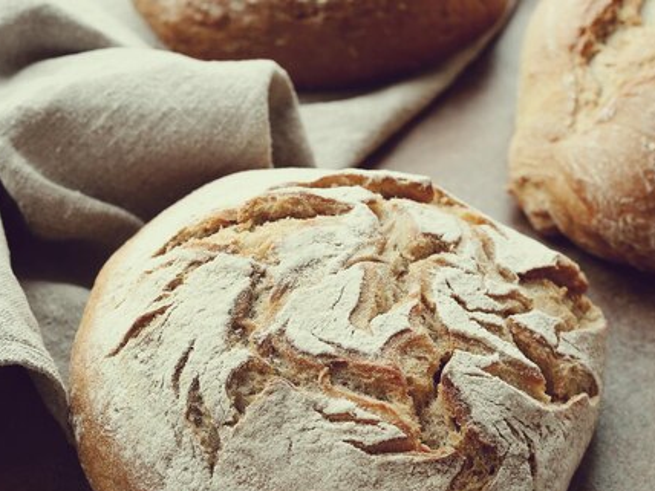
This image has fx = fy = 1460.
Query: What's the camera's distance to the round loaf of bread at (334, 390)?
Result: It's about 57.5 cm away.
